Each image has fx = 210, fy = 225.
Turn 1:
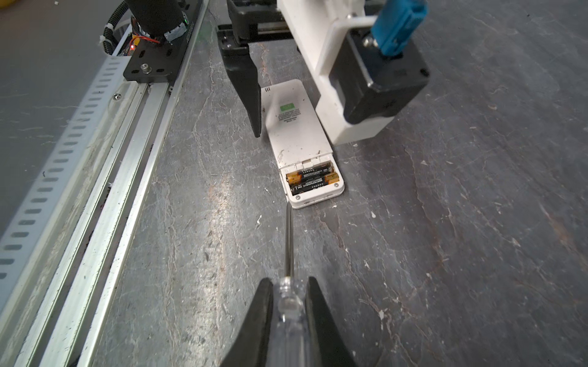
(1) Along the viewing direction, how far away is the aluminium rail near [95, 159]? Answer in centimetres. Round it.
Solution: ~23 centimeters
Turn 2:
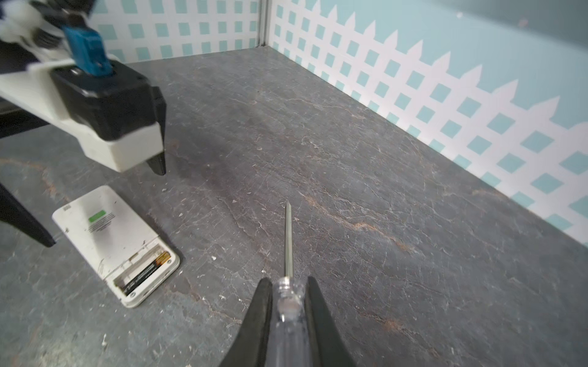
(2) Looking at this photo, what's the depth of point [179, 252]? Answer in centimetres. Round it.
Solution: ~23 centimeters
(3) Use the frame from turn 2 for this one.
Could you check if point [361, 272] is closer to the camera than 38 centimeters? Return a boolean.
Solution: True
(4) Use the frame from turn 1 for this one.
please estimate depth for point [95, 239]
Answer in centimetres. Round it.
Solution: ~19 centimeters
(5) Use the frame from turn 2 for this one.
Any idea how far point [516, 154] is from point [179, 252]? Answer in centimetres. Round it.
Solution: ~60 centimeters
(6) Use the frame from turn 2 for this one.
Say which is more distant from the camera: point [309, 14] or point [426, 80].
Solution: Point [309, 14]
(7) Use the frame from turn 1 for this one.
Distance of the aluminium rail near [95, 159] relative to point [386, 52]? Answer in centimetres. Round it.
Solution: ~30 centimeters
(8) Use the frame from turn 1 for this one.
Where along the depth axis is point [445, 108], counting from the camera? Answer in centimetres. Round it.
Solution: ~23 centimeters
